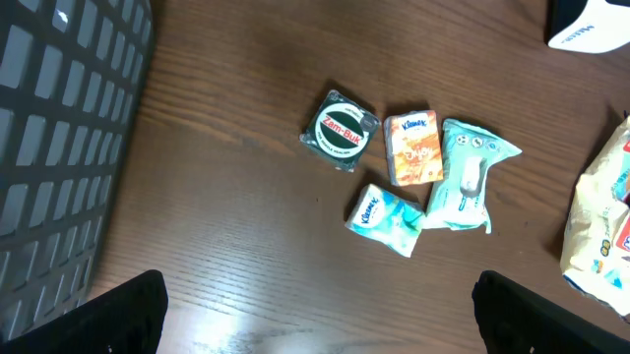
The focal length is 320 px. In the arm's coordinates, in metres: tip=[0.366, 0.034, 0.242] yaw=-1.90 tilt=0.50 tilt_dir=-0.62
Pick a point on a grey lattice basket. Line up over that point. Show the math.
Grey lattice basket: at (75, 42)
Spot straight below the gripper: (280, 212)
Error right in the picture ≈ -0.121 m
Error up in the picture ≈ 0.109 m
Picture right, in the arm's axes = (cos(yaw), sin(yaw)) = (cos(-1.90), sin(-1.90)) = (-0.323, -0.946)
Picture up, in the arm's axes = (-sin(yaw), cos(yaw)) = (0.946, -0.323)
Move = error right * picture right + error up * picture up = -0.121 * (-0.323, -0.946) + 0.109 * (0.946, -0.323) = (0.142, 0.079) m
Goal = tip + move = (0.366, 0.034) + (0.142, 0.079) = (0.508, 0.113) m
Length of the move = sqrt(0.142^2 + 0.079^2) = 0.162 m
Already lined up (within 0.02 m)? 0.162 >= 0.02, so no
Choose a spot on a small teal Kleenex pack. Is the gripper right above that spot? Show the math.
Small teal Kleenex pack: at (386, 217)
Spot straight below the gripper: (280, 212)
Error right in the picture ≈ 0.104 m
Error up in the picture ≈ -0.002 m
Picture right, in the arm's axes = (cos(yaw), sin(yaw)) = (cos(-1.90), sin(-1.90)) = (-0.323, -0.946)
Picture up, in the arm's axes = (-sin(yaw), cos(yaw)) = (0.946, -0.323)
Move = error right * picture right + error up * picture up = 0.104 * (-0.323, -0.946) + (-0.002) * (0.946, -0.323) = (-0.035, -0.098) m
Goal = tip + move = (0.366, 0.034) + (-0.035, -0.098) = (0.331, -0.064) m
Length of the move = sqrt((-0.035)^2 + (-0.098)^2) = 0.104 m
Lined up (within 0.02 m)? 0.104 >= 0.02, so no
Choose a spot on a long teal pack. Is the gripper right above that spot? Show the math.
Long teal pack: at (475, 148)
Spot straight below the gripper: (280, 212)
Error right in the picture ≈ 0.202 m
Error up in the picture ≈ 0.070 m
Picture right, in the arm's axes = (cos(yaw), sin(yaw)) = (cos(-1.90), sin(-1.90)) = (-0.323, -0.946)
Picture up, in the arm's axes = (-sin(yaw), cos(yaw)) = (0.946, -0.323)
Move = error right * picture right + error up * picture up = 0.202 * (-0.323, -0.946) + 0.070 * (0.946, -0.323) = (0.001, -0.214) m
Goal = tip + move = (0.366, 0.034) + (0.001, -0.214) = (0.367, -0.180) m
Length of the move = sqrt(0.001^2 + (-0.214)^2) = 0.214 m
Lined up (within 0.02 m)? 0.214 >= 0.02, so no
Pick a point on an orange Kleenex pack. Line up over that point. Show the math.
Orange Kleenex pack: at (411, 136)
Spot straight below the gripper: (280, 212)
Error right in the picture ≈ 0.132 m
Error up in the picture ≈ 0.082 m
Picture right, in the arm's axes = (cos(yaw), sin(yaw)) = (cos(-1.90), sin(-1.90)) = (-0.323, -0.946)
Picture up, in the arm's axes = (-sin(yaw), cos(yaw)) = (0.946, -0.323)
Move = error right * picture right + error up * picture up = 0.132 * (-0.323, -0.946) + 0.082 * (0.946, -0.323) = (0.035, -0.151) m
Goal = tip + move = (0.366, 0.034) + (0.035, -0.151) = (0.401, -0.117) m
Length of the move = sqrt(0.035^2 + (-0.151)^2) = 0.155 m
Already lined up (within 0.02 m)? 0.155 >= 0.02, so no
